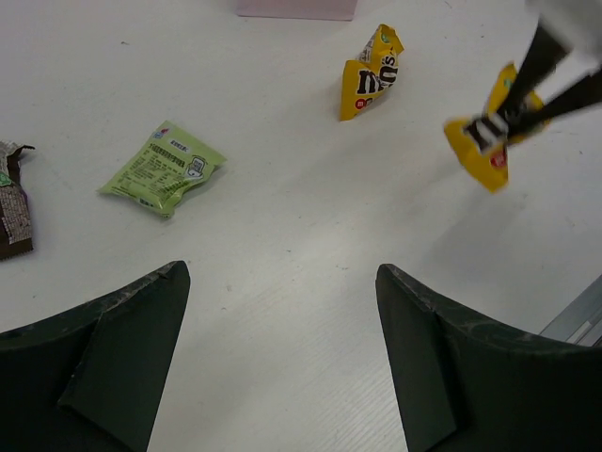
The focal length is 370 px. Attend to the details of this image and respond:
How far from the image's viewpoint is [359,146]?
0.410 metres

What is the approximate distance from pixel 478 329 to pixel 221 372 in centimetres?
27.6

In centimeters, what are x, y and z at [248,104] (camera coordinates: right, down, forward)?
(-5.2, -14.2, 42.1)

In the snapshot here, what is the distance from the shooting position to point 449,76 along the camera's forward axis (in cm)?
45.7

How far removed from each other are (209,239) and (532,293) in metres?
0.322

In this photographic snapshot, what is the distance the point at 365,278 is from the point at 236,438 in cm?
17.8

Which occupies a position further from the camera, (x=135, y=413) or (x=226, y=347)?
(x=226, y=347)

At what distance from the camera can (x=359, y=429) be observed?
0.306 m

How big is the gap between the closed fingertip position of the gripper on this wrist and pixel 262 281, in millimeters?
202

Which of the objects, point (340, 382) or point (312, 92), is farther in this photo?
point (312, 92)

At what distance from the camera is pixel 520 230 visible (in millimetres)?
384

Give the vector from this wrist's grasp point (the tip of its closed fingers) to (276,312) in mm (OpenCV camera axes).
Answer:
(-11, 58, 188)

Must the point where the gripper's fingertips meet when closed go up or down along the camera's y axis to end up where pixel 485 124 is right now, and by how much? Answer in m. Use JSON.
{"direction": "up", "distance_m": 0.094}

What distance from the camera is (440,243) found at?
1.224 ft

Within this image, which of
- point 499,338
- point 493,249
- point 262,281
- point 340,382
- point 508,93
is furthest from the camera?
point 493,249

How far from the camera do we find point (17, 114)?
39.7cm

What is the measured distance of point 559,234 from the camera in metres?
0.386

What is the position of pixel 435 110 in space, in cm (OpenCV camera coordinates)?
(16.7, -14.1, 43.5)

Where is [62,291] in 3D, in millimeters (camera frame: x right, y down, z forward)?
(-210, 56, 332)

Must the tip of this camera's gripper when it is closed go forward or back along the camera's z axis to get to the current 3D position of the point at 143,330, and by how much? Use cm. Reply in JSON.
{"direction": "back", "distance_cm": 4.2}

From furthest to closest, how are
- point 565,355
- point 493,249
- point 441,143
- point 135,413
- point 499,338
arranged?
point 441,143 > point 493,249 > point 135,413 > point 499,338 > point 565,355

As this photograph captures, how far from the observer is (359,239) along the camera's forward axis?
0.369m

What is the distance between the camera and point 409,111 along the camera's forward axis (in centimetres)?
43.2

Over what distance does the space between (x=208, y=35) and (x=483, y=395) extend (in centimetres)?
49.7

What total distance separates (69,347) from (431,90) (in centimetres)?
47.0

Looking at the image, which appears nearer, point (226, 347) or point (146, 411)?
point (146, 411)

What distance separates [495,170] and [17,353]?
11.55 inches
